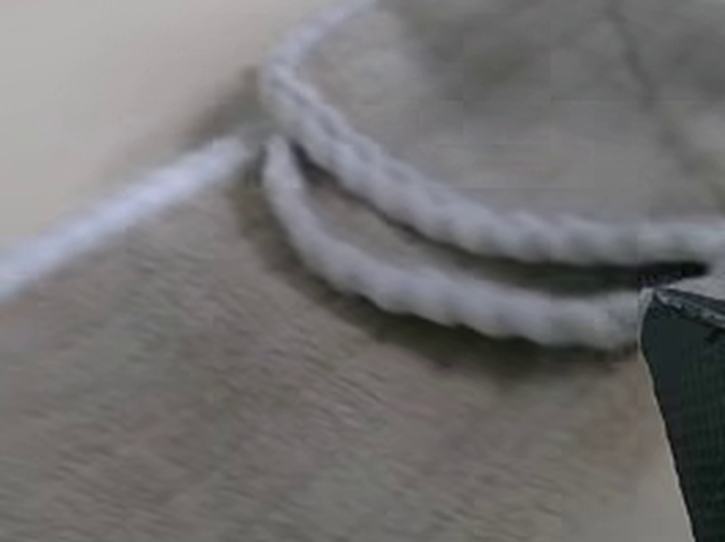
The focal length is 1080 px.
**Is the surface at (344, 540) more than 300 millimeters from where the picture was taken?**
No.

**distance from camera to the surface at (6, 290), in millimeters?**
Somewhere near 189 millimeters.

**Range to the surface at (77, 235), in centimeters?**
Roughly 20.3 centimeters.

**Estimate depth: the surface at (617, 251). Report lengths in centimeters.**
Roughly 20.7 centimeters.

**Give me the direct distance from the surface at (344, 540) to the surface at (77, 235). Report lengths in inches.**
Best guess: 3.2 inches.

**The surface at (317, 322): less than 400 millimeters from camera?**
Yes.

